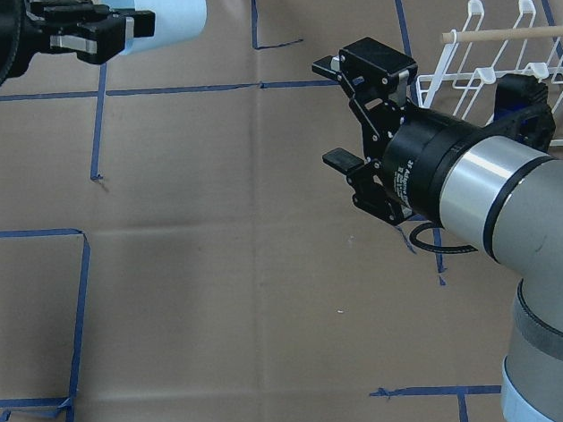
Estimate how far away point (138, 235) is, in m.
0.888
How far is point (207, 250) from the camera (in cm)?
87.3
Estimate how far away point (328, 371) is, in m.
0.794
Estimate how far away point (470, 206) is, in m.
0.399
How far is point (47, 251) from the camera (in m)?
0.888
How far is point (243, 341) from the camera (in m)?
0.815
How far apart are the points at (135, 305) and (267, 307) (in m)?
0.177
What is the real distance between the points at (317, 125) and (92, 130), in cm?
34.6
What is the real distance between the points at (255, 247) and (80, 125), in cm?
34.6
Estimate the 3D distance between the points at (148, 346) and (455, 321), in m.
0.402
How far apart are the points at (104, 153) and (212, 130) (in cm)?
16.7
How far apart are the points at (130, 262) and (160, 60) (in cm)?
35.4
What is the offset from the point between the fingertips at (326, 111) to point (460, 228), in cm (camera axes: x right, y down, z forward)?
6.9, 10.8, -15.2
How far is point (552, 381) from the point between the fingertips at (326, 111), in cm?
29.3
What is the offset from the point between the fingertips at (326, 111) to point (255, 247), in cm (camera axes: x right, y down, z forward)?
-5.9, 13.0, 30.2
